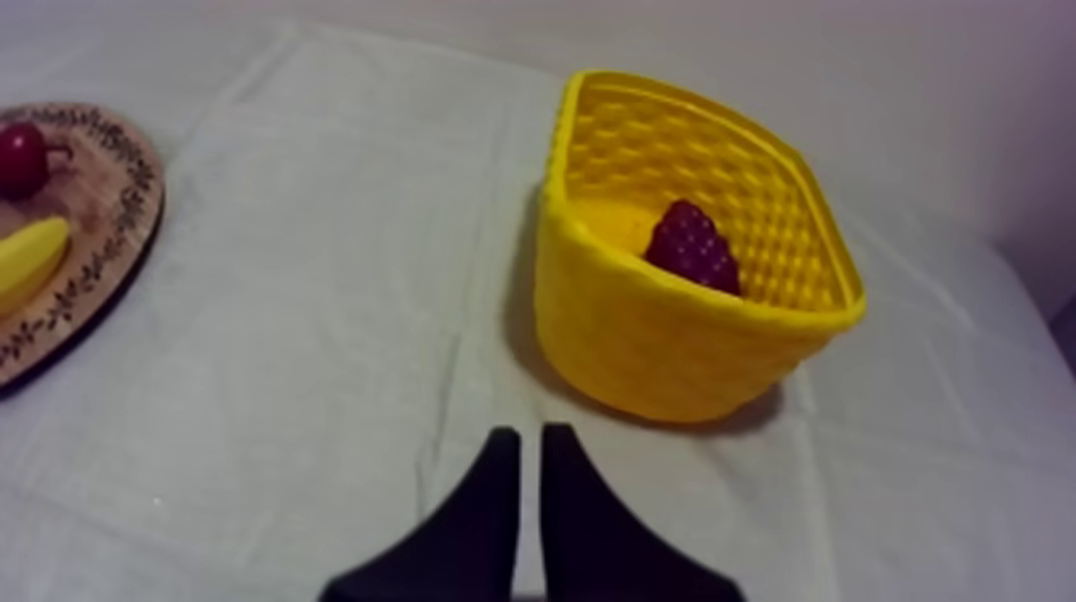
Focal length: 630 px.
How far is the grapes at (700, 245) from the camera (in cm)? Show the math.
True size ≈ 5.9 cm
Edge pixels: (655, 227), (735, 259)
Size in pixels = sqrt((735 - 655)^2 + (259 - 227)^2) = 86 px
Depth = focal length * true size / size in pixels = 630 * 5.9 / 86 = 43.2 cm
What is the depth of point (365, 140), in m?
0.451
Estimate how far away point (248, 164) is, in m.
0.397
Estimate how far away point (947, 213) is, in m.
0.699
